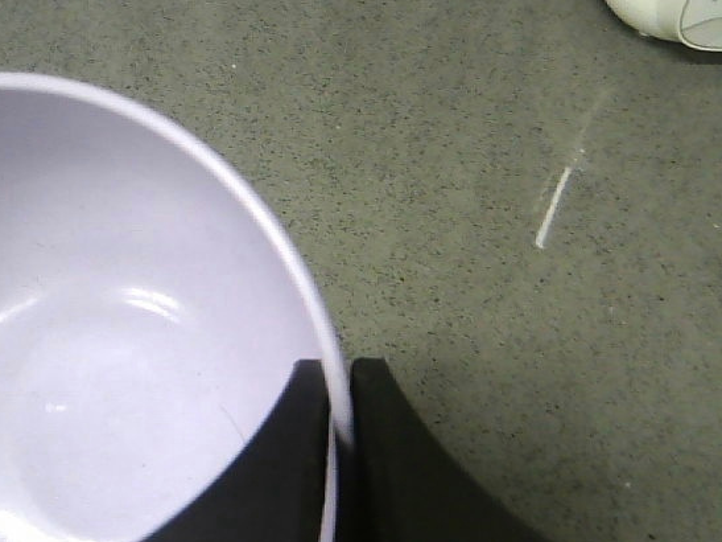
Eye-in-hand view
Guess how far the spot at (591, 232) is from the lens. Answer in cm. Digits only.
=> 46.9
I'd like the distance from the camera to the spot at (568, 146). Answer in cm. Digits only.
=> 50.9
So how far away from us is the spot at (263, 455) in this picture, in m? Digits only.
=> 0.085
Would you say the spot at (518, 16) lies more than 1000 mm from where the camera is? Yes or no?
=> No
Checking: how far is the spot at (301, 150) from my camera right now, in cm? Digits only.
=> 49.8
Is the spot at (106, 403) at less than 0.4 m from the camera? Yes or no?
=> Yes
